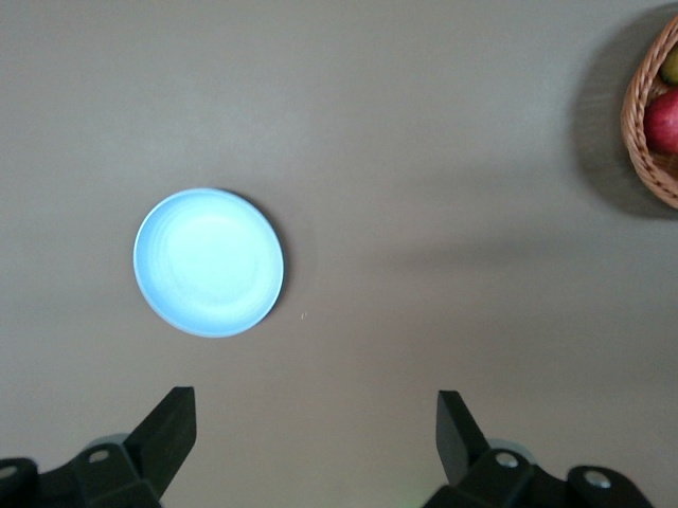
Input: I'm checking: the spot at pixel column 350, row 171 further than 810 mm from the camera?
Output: no
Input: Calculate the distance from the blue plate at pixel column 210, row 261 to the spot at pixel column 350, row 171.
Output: Estimated: 22.3 cm.
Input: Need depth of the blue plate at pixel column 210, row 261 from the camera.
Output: Around 55.4 cm.
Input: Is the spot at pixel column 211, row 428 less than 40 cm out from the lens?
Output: no
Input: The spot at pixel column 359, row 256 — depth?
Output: 55.1 cm from the camera.
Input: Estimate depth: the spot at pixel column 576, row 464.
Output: Roughly 61.0 cm from the viewpoint.
